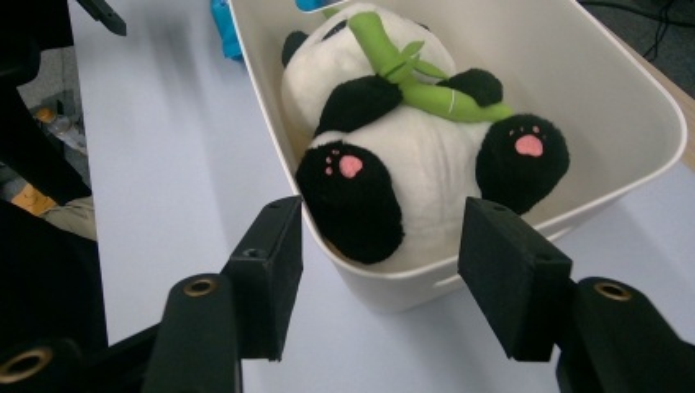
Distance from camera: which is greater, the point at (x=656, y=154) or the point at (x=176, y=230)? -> point at (x=176, y=230)
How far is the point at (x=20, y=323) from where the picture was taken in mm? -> 333
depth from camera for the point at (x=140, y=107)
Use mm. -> 400
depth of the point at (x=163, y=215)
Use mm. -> 335
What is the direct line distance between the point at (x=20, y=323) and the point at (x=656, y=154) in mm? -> 511
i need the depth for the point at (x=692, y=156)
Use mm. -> 308
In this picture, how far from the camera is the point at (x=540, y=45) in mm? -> 238
